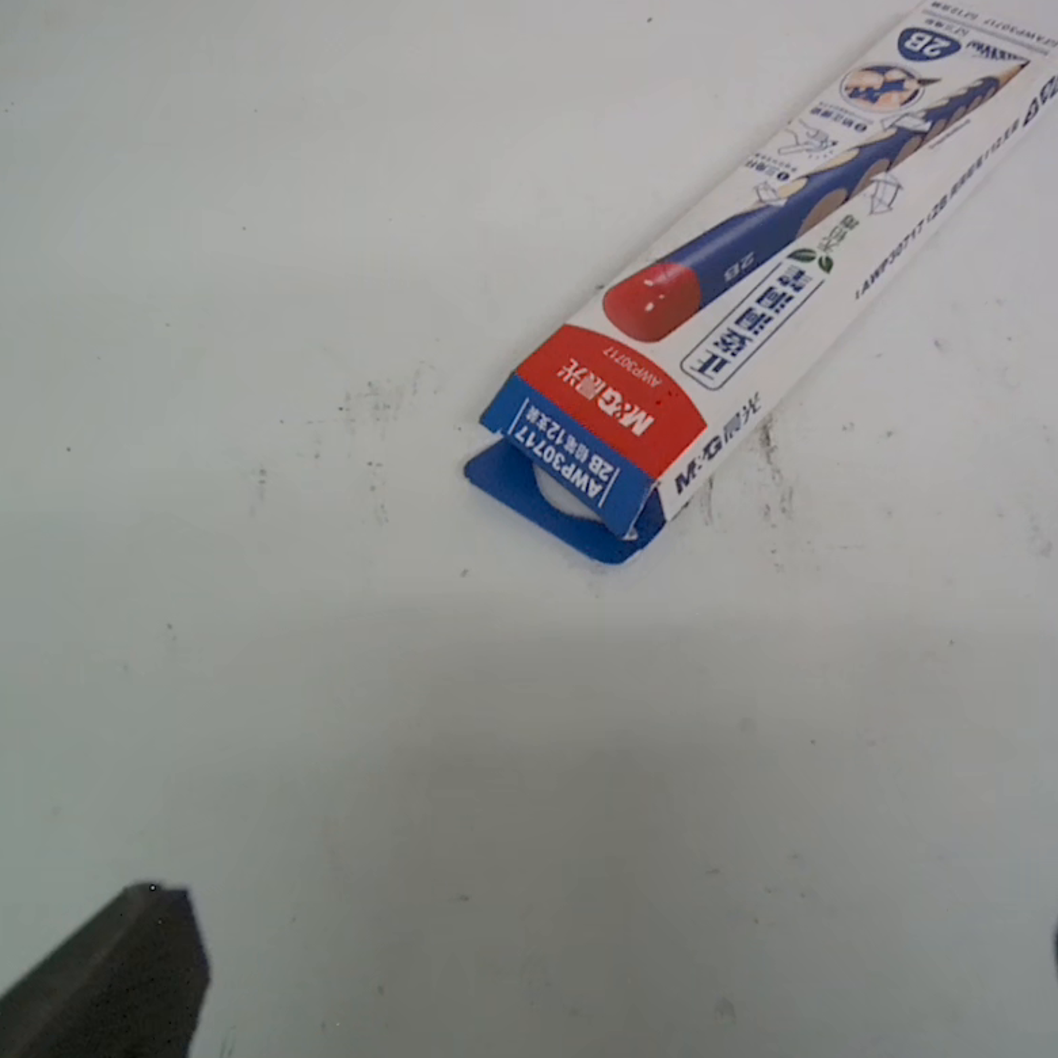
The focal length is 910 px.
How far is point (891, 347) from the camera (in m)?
0.22
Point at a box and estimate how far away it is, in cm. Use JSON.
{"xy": [670, 365], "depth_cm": 21.2}
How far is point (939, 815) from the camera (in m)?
0.16
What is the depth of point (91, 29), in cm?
36.6
